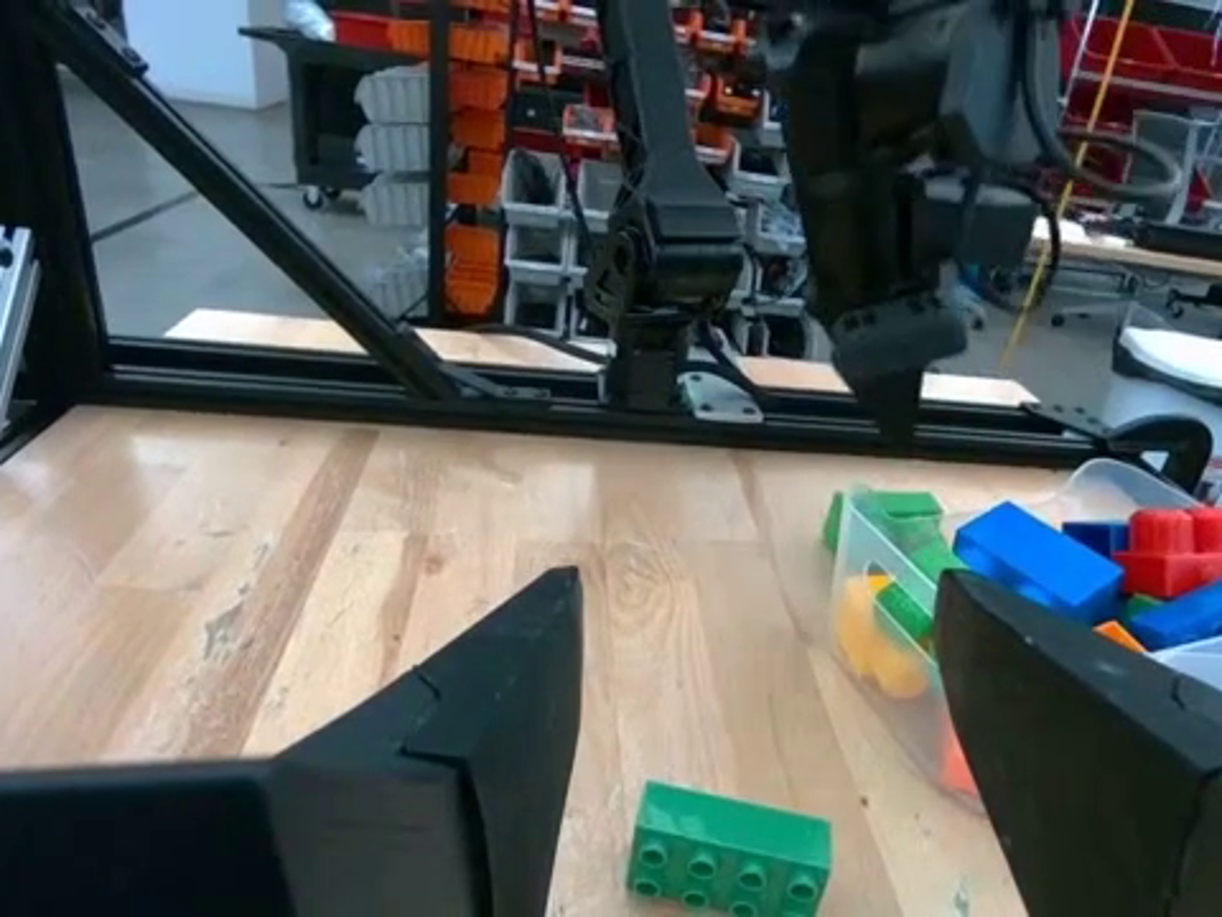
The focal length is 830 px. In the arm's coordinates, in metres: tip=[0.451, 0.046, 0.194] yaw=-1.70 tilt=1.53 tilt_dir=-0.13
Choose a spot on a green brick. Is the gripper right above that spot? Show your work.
Green brick: pixel (726, 854)
Where the gripper would land: below the picture
Error right in the picture ≈ 0.016 m
Error up in the picture ≈ 0.099 m
Picture right, in the arm's axes = (cos(yaw), sin(yaw)) = (cos(-1.70), sin(-1.70)) = (-0.129, -0.992)
Picture up, in the arm's axes = (-sin(yaw), cos(yaw)) = (0.992, -0.129)
Move = error right · picture right + error up · picture up = 0.016 · (-0.129, -0.992) + 0.099 · (0.992, -0.129) = (0.096, -0.029) m
Target = tip + move = (0.451, 0.046) + (0.096, -0.029) = (0.547, 0.017) m
Length of the move = √(0.096² + (-0.029)²) = 0.100 m
Lined up (within 0.02 m)? 0.100 ≥ 0.02, so no
